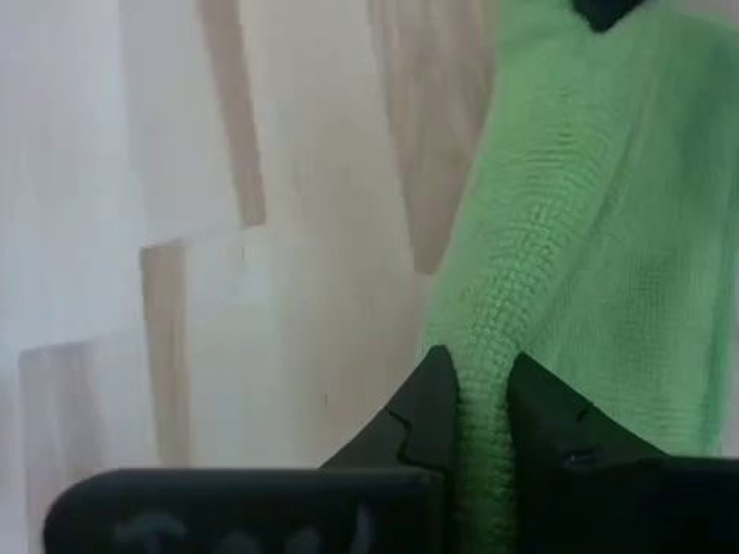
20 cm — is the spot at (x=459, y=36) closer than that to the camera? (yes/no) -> Yes
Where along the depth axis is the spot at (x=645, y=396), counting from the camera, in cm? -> Approximately 13 cm.
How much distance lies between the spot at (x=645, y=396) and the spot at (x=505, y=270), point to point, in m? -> I'd say 0.06 m.
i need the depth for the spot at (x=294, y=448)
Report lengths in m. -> Roughly 0.15 m.
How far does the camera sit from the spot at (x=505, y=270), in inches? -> Depth: 4 in.
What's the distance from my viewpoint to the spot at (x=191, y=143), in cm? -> The depth is 17 cm.
